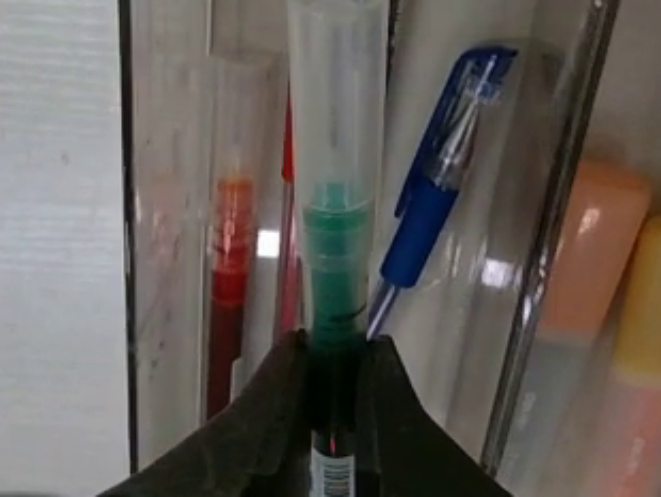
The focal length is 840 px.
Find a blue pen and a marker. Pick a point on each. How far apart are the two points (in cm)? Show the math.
Blue pen: at (444, 154), depth ≈ 19.9 cm
Marker: at (340, 15), depth ≈ 10.9 cm
Difference in the image plane ≈ 2.3 cm
Depth difference = 19.9 - 10.9 = 9.0 cm
Distance = √(difference in the image plane² + depth difference²) = √(2.3² + 9.0²) = 9.3 cm
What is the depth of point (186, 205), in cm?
22.0
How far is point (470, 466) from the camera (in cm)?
8.8
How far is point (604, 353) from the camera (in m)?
0.22
